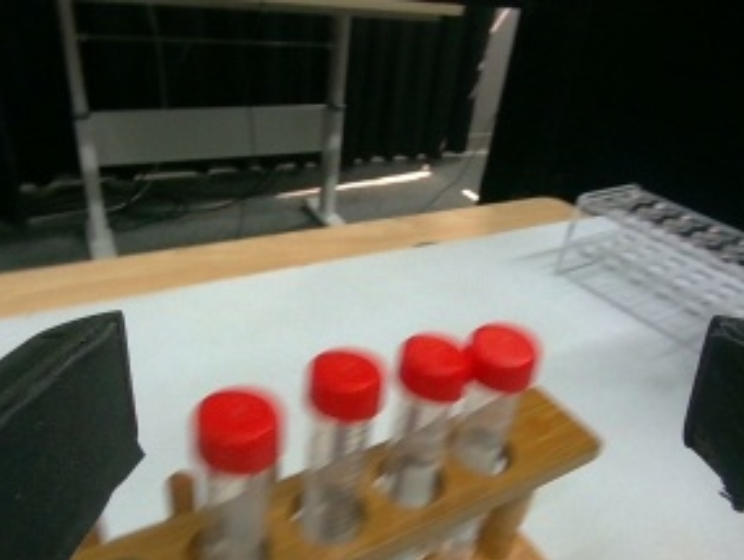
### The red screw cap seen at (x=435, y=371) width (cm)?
1.9 cm

